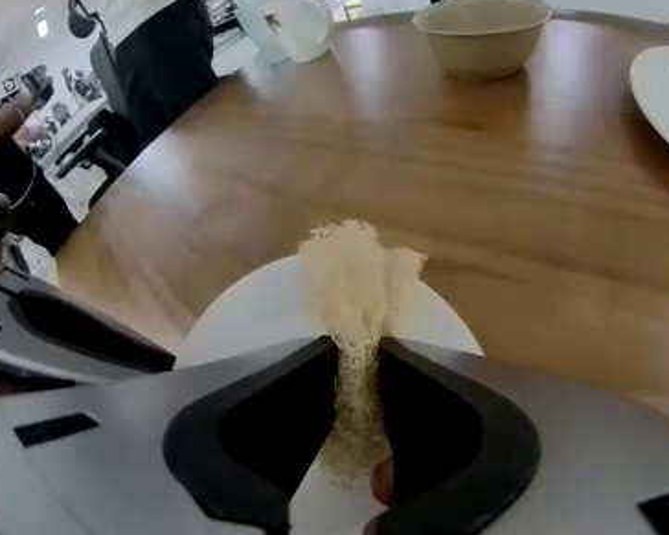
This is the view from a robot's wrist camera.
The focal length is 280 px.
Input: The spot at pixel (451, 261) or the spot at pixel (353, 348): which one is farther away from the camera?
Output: Of the spot at pixel (451, 261) and the spot at pixel (353, 348), the more distant from the viewpoint is the spot at pixel (451, 261).
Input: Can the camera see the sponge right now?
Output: Yes.
